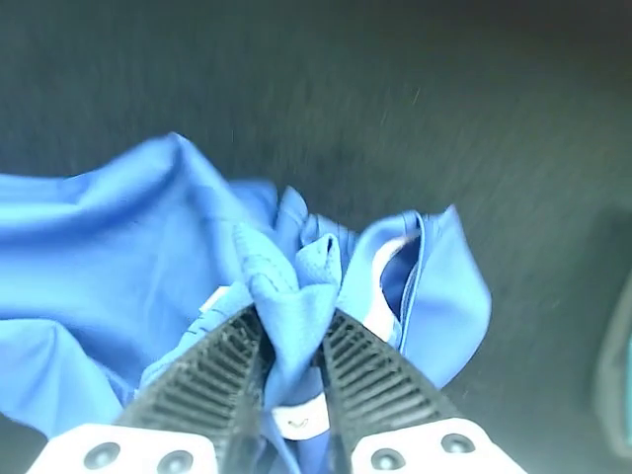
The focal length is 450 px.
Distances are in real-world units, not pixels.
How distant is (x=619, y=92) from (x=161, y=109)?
0.888 feet

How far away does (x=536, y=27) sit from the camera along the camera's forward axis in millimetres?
265

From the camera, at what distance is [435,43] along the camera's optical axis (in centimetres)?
26.8

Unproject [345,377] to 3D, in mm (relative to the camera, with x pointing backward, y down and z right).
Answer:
(-96, 32, 7)

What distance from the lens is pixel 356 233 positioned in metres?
0.261

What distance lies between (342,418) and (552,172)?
0.748ft

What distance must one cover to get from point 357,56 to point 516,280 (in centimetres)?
16.1

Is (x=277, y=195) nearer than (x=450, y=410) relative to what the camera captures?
No

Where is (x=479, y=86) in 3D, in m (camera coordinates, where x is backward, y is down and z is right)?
(-0.264, -0.084, 0.099)

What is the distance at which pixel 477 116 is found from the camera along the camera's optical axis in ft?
0.863

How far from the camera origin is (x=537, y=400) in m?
0.249

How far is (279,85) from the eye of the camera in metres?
0.273

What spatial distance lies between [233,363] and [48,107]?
0.849 ft

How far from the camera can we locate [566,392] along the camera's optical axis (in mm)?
248

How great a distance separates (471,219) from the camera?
0.849 feet

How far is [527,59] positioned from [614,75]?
0.050m

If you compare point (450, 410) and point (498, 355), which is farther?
point (498, 355)

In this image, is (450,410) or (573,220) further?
(573,220)

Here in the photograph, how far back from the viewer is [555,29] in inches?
10.40

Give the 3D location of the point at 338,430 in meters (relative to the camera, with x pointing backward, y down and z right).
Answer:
(-0.084, 0.037, 0.005)

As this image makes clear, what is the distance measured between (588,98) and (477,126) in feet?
0.213
